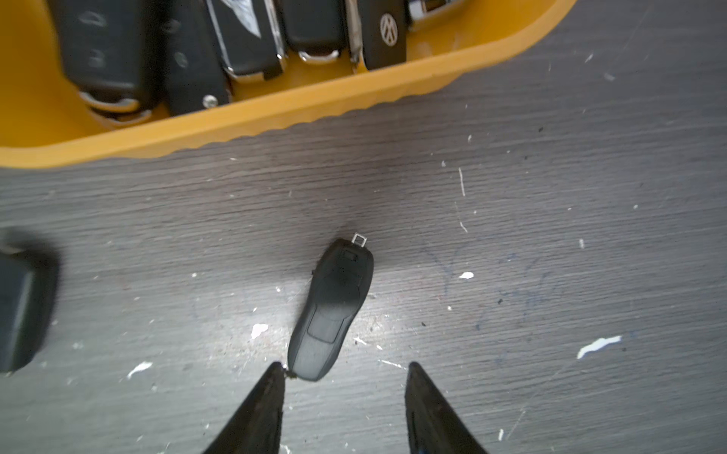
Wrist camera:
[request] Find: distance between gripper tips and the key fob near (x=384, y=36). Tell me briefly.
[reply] 136 mm away.
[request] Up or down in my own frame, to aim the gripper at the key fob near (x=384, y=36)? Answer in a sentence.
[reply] It's up.
